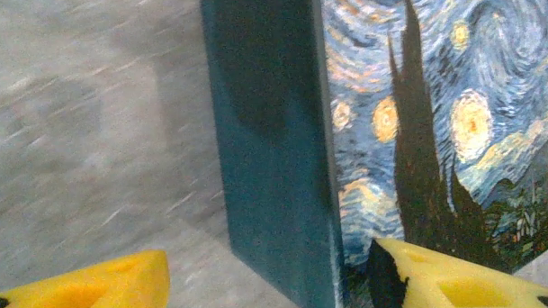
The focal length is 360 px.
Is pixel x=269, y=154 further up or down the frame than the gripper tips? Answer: up
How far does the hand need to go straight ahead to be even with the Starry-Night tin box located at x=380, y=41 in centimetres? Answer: 2.5 cm
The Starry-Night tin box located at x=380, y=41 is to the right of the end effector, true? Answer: yes
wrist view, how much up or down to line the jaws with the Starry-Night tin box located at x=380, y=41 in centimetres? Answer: 5.1 cm up
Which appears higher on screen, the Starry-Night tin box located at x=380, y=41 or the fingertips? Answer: the Starry-Night tin box located at x=380, y=41
